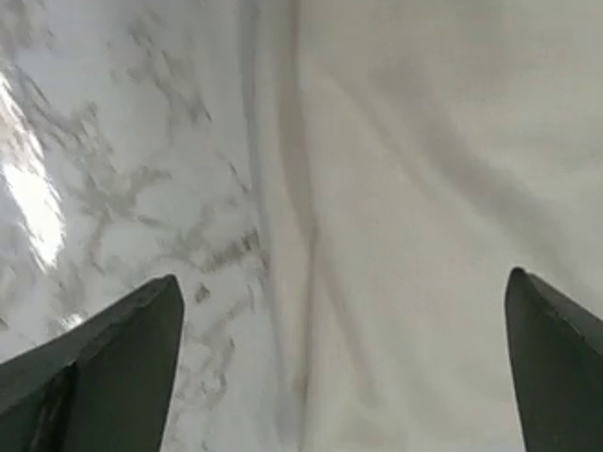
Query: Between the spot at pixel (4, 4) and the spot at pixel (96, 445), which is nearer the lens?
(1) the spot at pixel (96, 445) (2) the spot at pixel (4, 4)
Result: 1
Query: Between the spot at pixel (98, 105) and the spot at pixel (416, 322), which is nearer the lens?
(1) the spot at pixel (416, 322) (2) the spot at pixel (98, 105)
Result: 2
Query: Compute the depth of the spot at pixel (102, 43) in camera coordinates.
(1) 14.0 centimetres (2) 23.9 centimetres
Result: 2
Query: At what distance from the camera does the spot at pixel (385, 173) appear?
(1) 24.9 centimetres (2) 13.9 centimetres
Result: 1
